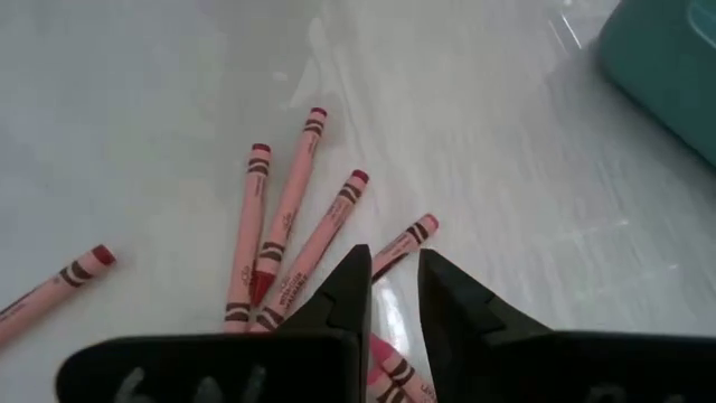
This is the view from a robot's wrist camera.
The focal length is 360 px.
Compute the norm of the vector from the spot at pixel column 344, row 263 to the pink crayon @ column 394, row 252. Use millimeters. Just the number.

83

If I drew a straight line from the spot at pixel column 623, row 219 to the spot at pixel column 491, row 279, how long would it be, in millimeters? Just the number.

88

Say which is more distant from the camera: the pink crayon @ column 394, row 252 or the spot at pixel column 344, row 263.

pink crayon @ column 394, row 252

